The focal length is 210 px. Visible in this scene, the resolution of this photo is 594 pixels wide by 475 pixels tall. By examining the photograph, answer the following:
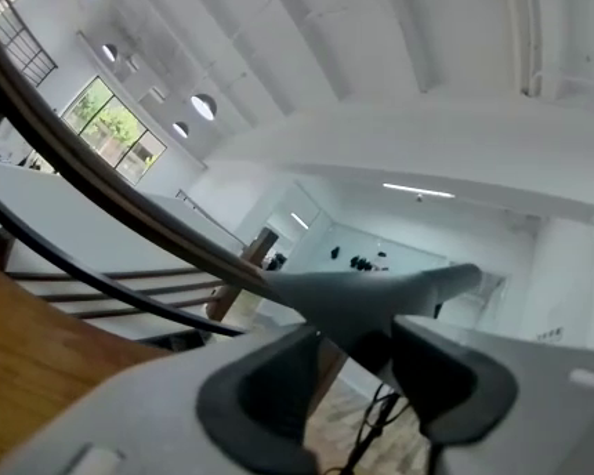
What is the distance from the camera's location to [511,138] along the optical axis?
0.979 meters

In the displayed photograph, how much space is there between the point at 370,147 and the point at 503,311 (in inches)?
110.63

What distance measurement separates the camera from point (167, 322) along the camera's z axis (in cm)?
197.1

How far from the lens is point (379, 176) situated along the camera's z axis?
1794mm

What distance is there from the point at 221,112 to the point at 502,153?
21.164 feet

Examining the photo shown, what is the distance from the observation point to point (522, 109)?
3.208 ft

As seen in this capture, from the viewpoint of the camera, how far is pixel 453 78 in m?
1.605

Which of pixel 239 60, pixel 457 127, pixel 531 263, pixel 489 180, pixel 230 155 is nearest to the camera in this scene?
pixel 489 180

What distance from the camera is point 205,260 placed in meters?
0.544

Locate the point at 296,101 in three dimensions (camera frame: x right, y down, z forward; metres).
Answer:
(-0.124, -2.813, 3.892)

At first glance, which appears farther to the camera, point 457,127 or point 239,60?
point 239,60

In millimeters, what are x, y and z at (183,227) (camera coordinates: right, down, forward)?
(-280, -22, 505)

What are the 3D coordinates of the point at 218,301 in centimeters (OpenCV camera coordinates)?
(-86.8, 70.3, 230.2)

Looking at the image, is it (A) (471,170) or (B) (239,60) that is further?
(B) (239,60)

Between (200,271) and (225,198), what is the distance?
8.270 feet

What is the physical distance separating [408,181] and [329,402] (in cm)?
251.5

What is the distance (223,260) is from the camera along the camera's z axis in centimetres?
57.2

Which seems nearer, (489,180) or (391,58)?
(489,180)

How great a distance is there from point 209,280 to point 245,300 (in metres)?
2.397

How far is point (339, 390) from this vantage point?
2.465 meters

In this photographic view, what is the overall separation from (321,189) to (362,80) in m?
2.175

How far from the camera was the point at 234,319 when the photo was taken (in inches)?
126.14

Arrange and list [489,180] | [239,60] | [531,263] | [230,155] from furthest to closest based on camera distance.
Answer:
1. [230,155]
2. [239,60]
3. [531,263]
4. [489,180]
